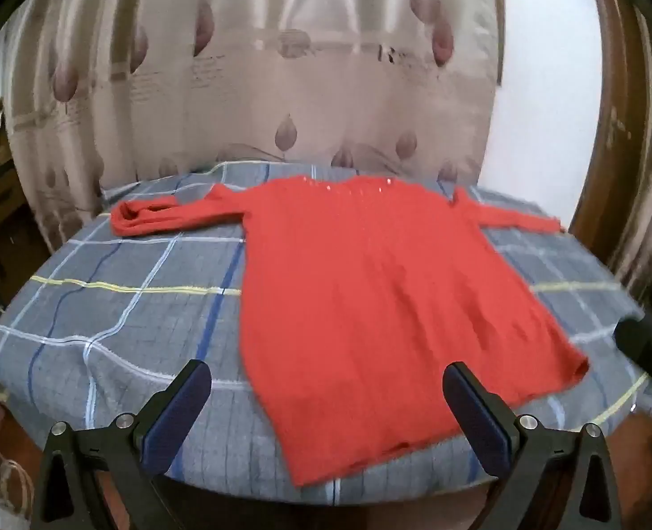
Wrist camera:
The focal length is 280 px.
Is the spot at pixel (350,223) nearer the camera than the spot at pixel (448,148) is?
yes
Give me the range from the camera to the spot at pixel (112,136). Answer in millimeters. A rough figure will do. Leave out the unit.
482
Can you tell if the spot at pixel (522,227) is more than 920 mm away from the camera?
no
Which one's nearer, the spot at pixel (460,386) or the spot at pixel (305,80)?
spot at pixel (460,386)
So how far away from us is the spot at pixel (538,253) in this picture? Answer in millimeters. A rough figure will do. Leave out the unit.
329
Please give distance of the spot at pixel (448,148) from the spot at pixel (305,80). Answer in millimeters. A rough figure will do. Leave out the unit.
356
